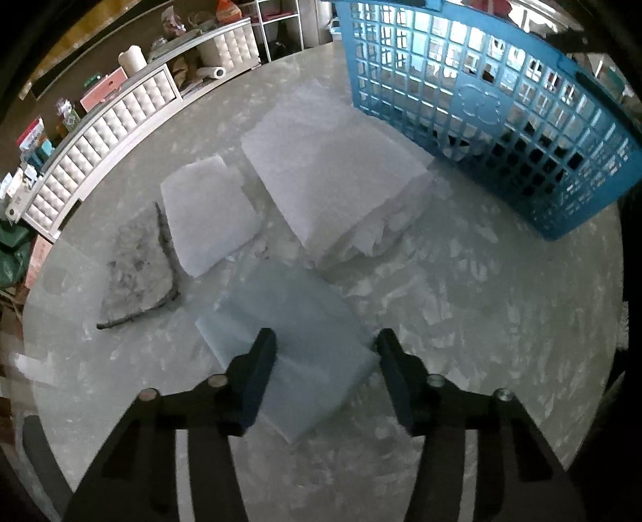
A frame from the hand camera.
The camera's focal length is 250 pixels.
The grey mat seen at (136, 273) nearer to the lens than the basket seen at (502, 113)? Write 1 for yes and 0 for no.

0

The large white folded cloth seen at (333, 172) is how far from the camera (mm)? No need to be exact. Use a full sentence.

The estimated depth of the large white folded cloth seen at (333, 172) from the camera is 127 mm.

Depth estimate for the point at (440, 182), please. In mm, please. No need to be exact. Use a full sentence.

From where the picture was taken, the point at (440, 182) is about 159 mm away.

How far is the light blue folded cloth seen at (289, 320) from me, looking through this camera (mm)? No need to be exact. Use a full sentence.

The camera sees the light blue folded cloth seen at (289, 320) at a depth of 124 mm.

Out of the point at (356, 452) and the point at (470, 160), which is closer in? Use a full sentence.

Between the point at (356, 452) and the point at (470, 160), the one that comes first in depth is the point at (356, 452).

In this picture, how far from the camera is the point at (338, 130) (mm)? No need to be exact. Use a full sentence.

Seen from the camera, the point at (338, 130) lies at a depth of 133 mm.

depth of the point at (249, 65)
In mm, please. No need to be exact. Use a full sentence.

Relative to the camera, the point at (249, 65) sits at a depth of 1104 mm.

